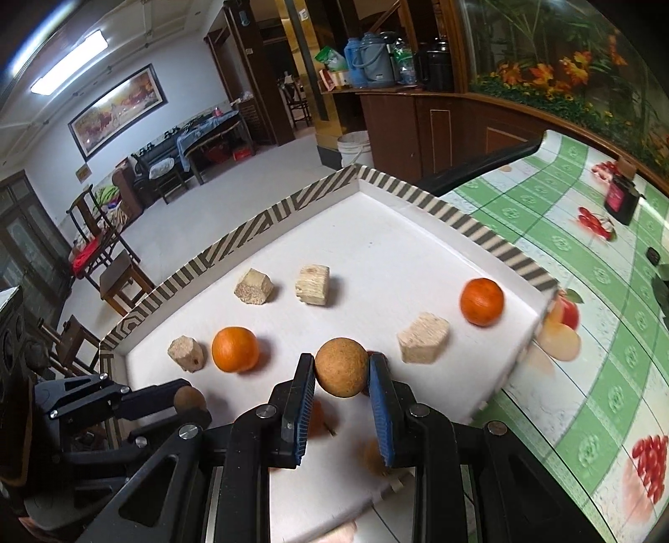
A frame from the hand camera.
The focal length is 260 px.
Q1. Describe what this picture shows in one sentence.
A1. A black two-fingered gripper holds a round brown item above a white tray with a striped rim, which contains orange fruits and pale chunks, in a room with wooden furniture.

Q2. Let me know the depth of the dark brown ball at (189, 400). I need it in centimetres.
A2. approximately 13 cm

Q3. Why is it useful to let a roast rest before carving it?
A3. Resting lets the juices settle back into the meat, so less is lost when it is cut.

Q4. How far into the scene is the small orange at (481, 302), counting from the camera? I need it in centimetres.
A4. approximately 15 cm

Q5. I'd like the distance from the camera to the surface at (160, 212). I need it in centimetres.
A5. approximately 281 cm

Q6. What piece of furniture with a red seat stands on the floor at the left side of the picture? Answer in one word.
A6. Chair

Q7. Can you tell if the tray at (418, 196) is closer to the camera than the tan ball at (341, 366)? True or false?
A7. false

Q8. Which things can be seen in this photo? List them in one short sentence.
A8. There are orange fruits, brown round items, pale cut chunks, a white tray, a black gripper, a green and white tablecloth, wooden chairs, a framed picture and an aquarium-like display.

